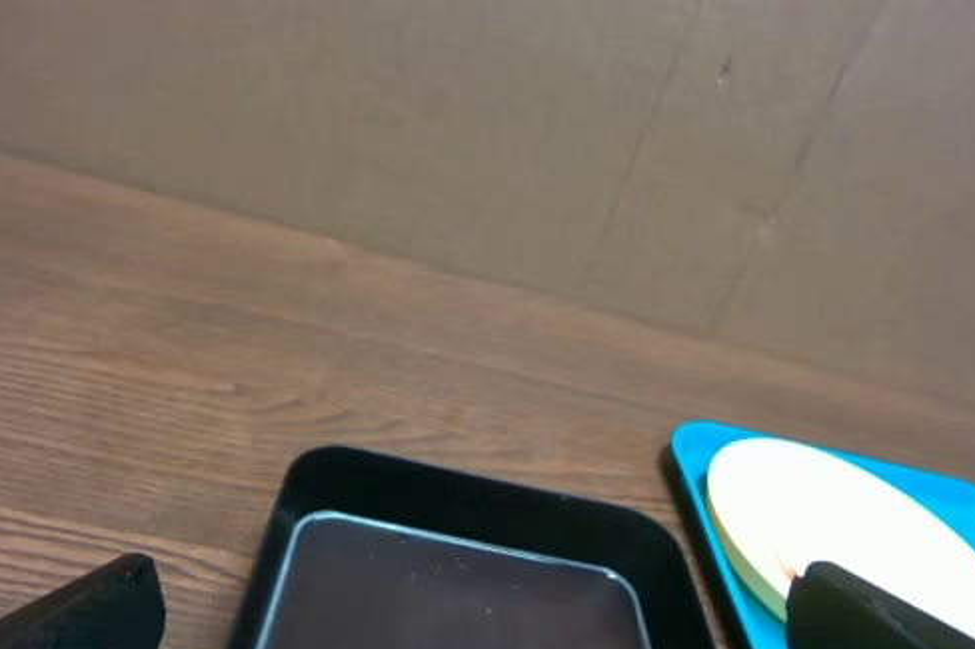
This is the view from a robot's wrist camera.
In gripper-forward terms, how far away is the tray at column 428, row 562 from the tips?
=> Approximately 16.5 cm.
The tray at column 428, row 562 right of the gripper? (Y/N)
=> N.
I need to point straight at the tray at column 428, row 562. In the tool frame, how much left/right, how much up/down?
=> Left by 2.3 cm and down by 15.0 cm.
